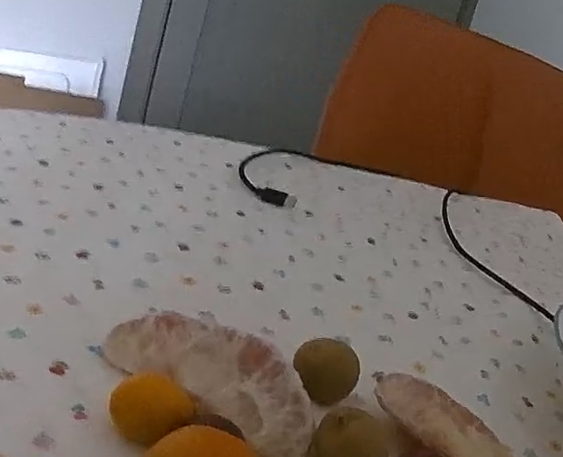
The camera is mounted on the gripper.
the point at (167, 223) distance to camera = 0.37 meters
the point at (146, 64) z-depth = 1.63 meters
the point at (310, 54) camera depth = 1.72 meters
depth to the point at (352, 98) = 0.70 meters
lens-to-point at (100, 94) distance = 1.65 meters
